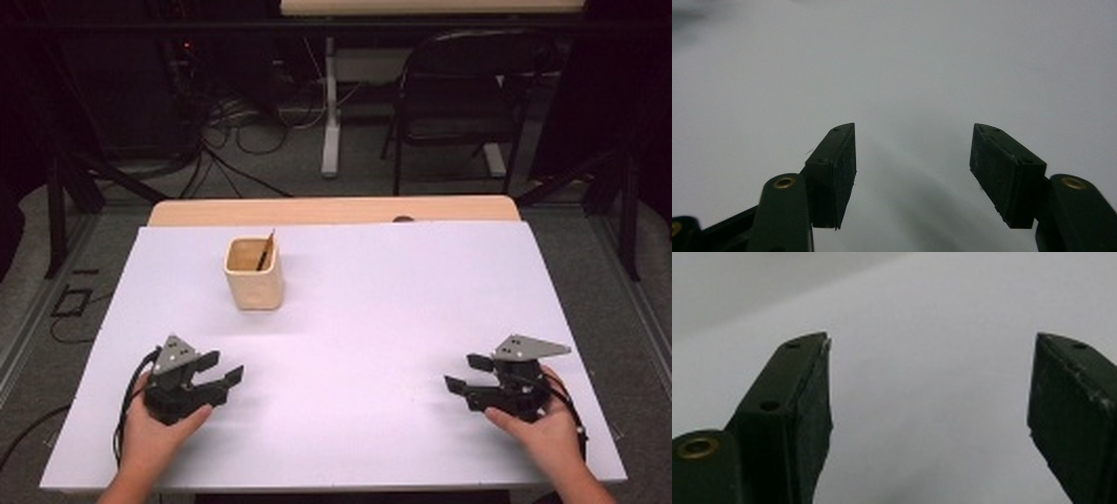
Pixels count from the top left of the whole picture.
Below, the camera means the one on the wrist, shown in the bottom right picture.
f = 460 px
Tell me the distance between the camera and the spot at x=741, y=416. (in mm) Just the number. -> 76
Does the gap between the lens and the spot at x=769, y=421 exceed 170 mm? -> no
Depth of the spot at x=687, y=425 from the viewer in mm? Just the number. -> 139
How distant is the spot at x=710, y=261 from the spot at x=687, y=425 in mm? Just the number. -> 72
Check whether the spot at x=1040, y=267 lies at a greater depth than the spot at x=1010, y=429. -> yes
depth of the spot at x=882, y=293
(in mm) Just the number. -> 177
How far from the camera would you say the spot at x=710, y=261 is in mm? Just the number. -> 177
Measure how far the spot at x=741, y=416 and the spot at x=882, y=293 are from each other. (in mm) Just the number. -> 110
